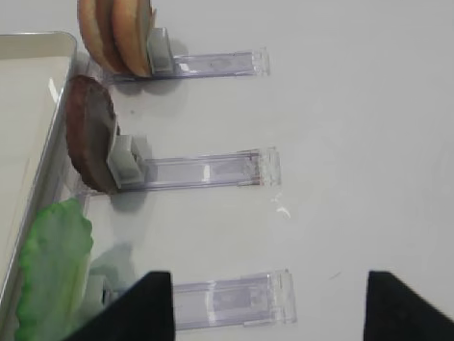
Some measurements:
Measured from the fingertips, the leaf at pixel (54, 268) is 19.3 cm away.
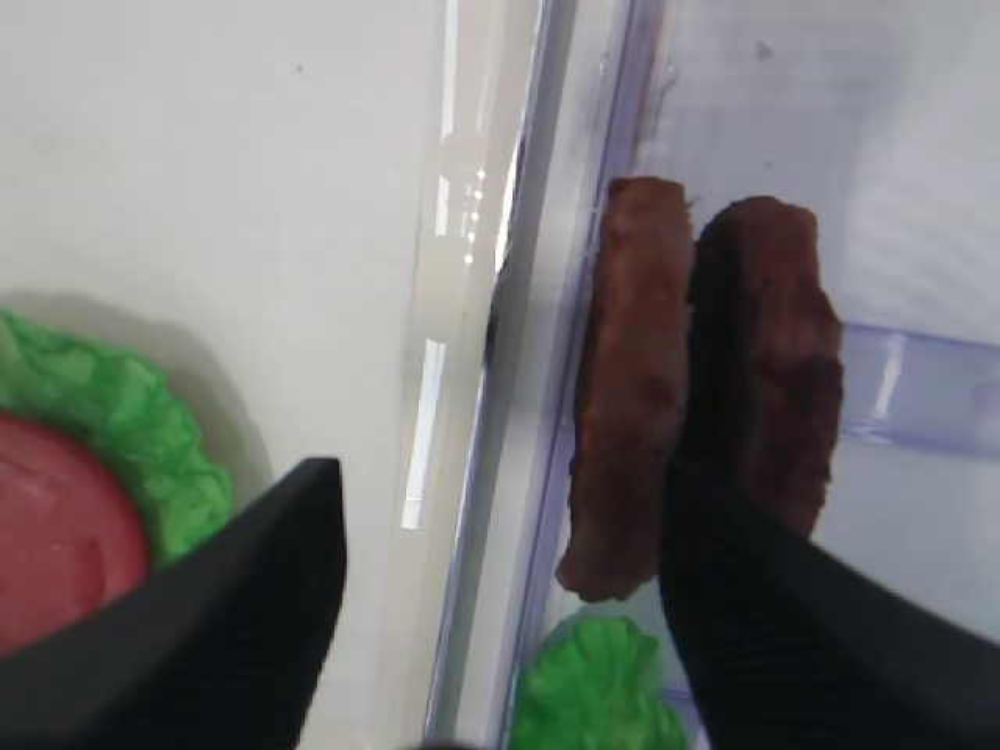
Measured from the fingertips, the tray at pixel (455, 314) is 10.3 cm away.
